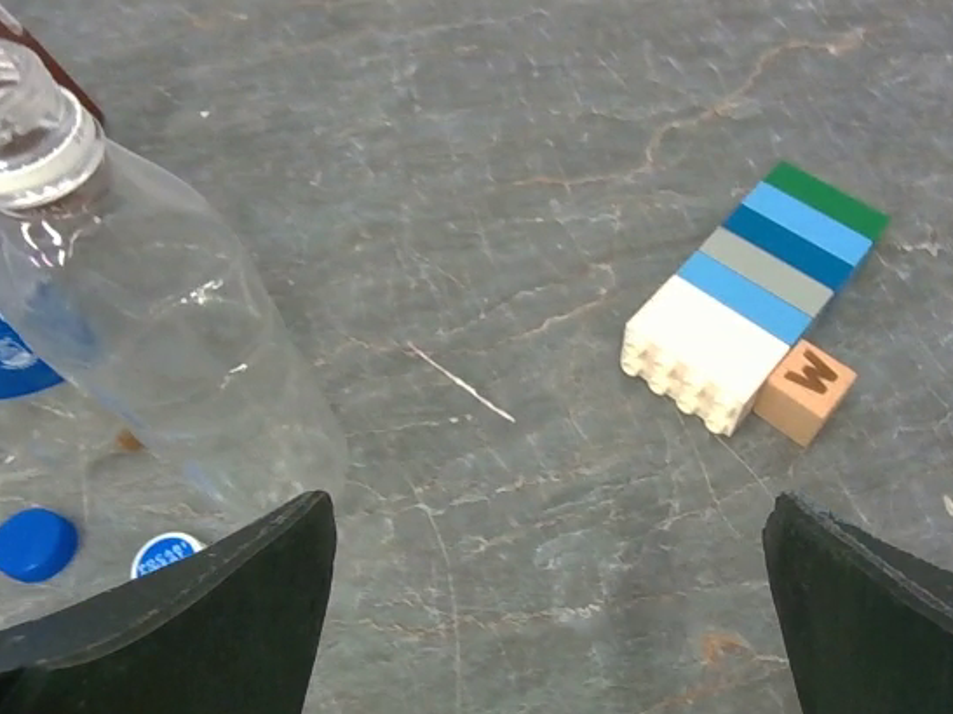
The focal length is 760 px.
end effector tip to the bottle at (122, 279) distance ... 126 mm
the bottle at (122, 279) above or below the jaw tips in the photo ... above
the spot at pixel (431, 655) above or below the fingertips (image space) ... below
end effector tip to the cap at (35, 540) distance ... 275 mm
